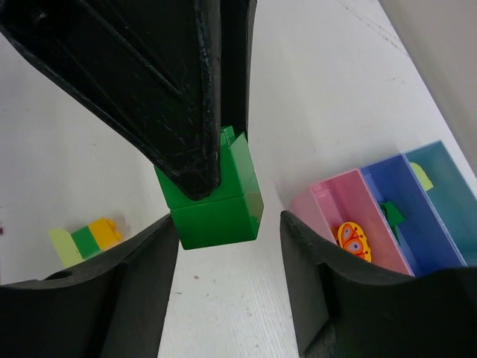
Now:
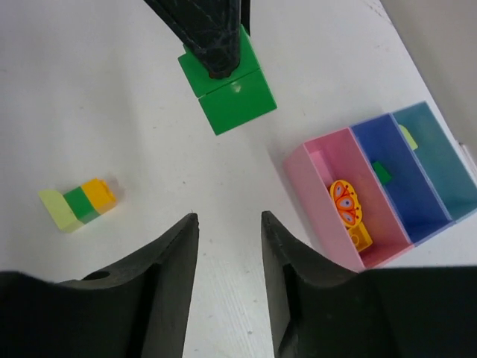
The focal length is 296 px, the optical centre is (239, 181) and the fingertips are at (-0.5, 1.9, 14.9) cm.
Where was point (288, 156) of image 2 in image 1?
[296, 196]
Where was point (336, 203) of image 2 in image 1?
[344, 246]
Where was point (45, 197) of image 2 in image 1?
[54, 236]
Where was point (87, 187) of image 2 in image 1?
[94, 226]
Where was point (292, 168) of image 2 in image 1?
[299, 207]
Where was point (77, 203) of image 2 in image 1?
[83, 242]
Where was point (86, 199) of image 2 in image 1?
[92, 238]
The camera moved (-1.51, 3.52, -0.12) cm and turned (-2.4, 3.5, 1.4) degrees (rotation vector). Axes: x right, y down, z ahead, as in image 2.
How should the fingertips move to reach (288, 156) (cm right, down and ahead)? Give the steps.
Same point in image 1: (296, 196)
Lens distortion: small
Without the rotation = (296, 196) rotated by (2.4, -3.5, -1.4) degrees = (278, 182)
Parallax in y = 182 - 156 = 26 px
Pixels from centre = 182 - 181 = 1 px
Depth = (focal length * move down - pixels from centre * move ahead) / parallax = (296 * 3.52 - 1 * (-0.12)) / 26 = (1041.92 - (-0.12)) / 26 = 1042.04 / 26 = 40.1 cm
Right of the camera = (x - centre x) * depth / focal length = (288 - 239) * 40.1 / 296 = 6.6 cm
Down from the camera = (y - centre y) * depth / focal length = (156 - 181) * 40.1 / 296 = -3.4 cm
From the fingertips = (right, down, depth) - fingertips = (6.6, -3.4, 40.1) - (-0.5, 1.9, 14.9) = (7.1, -5.3, 25.2) cm
Between the fingers? no
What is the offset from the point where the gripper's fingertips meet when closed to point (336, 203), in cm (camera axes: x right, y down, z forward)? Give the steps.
Same point in image 1: (344, 246)
Lens distortion: small
Without the rotation = (344, 246) rotated by (2.4, -3.5, -1.4) degrees = (325, 230)
Parallax in y = 230 - 203 = 27 px
Pixels from centre = 230 - 181 = 49 px
Depth = (focal length * move down - pixels from centre * move ahead) / parallax = (296 * 3.52 - 49 * (-0.12)) / 27 = (1041.92 - (-5.88)) / 27 = 1047.8 / 27 = 38.8 cm
Right of the camera = (x - centre x) * depth / focal length = (336 - 239) * 38.8 / 296 = 12.7 cm
Down from the camera = (y - centre y) * depth / focal length = (203 - 181) * 38.8 / 296 = 2.9 cm
From the fingertips = (right, down, depth) - fingertips = (12.7, 2.9, 38.8) - (-0.5, 1.9, 14.9) = (13.2, 1.0, 23.9) cm
Between the fingers? no
